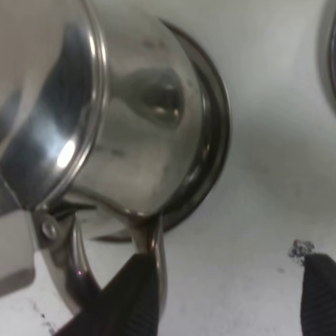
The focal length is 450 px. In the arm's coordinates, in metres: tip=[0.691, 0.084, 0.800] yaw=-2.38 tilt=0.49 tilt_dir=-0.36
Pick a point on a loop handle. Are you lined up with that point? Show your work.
Loop handle: pixel (156, 236)
Spot straight below the gripper: (260, 243)
Offset right in the picture: about -0.040 m
Offset up in the picture: about 0.003 m
Picture right, in the arm's axes = (cos(yaw), sin(yaw)) = (cos(-2.38), sin(-2.38)) = (-0.724, -0.690)
Picture up, in the arm's axes = (-sin(yaw), cos(yaw)) = (0.690, -0.724)
Move = offset right * picture right + offset up * picture up = -0.040 * (-0.724, -0.690) + 0.003 * (0.690, -0.724) = (0.031, 0.025) m
Target = tip + move = (0.691, 0.084) + (0.031, 0.025) = (0.722, 0.109) m
Length of the move = sqrt(0.031^2 + 0.025^2) = 0.040 m
Lined up (within 0.02 m)? 0.040 >= 0.02, so no
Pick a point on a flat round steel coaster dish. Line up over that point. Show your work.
Flat round steel coaster dish: pixel (215, 140)
Spot straight below the gripper: (260, 243)
Offset right in the picture: about -0.017 m
Offset up in the picture: about 0.041 m
Picture right, in the arm's axes = (cos(yaw), sin(yaw)) = (cos(-2.38), sin(-2.38)) = (-0.724, -0.690)
Picture up, in the arm's axes = (-sin(yaw), cos(yaw)) = (0.690, -0.724)
Move = offset right * picture right + offset up * picture up = -0.017 * (-0.724, -0.690) + 0.041 * (0.690, -0.724) = (0.041, -0.018) m
Target = tip + move = (0.691, 0.084) + (0.041, -0.018) = (0.732, 0.066) m
Length of the move = sqrt(0.041^2 + (-0.018)^2) = 0.045 m
Lined up before moving (within 0.02 m)? 0.045 >= 0.02, so no
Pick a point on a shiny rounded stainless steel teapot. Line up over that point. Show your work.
Shiny rounded stainless steel teapot: pixel (122, 130)
Spot straight below the gripper: (260, 243)
Offset right in the picture: about -0.022 m
Offset up in the picture: about 0.038 m
Picture right, in the arm's axes = (cos(yaw), sin(yaw)) = (cos(-2.38), sin(-2.38)) = (-0.724, -0.690)
Picture up, in the arm's axes = (-sin(yaw), cos(yaw)) = (0.690, -0.724)
Move = offset right * picture right + offset up * picture up = -0.022 * (-0.724, -0.690) + 0.038 * (0.690, -0.724) = (0.042, -0.012) m
Target = tip + move = (0.691, 0.084) + (0.042, -0.012) = (0.733, 0.072) m
Length of the move = sqrt(0.042^2 + (-0.012)^2) = 0.044 m
Lined up before moving (within 0.02 m)? 0.044 >= 0.02, so no
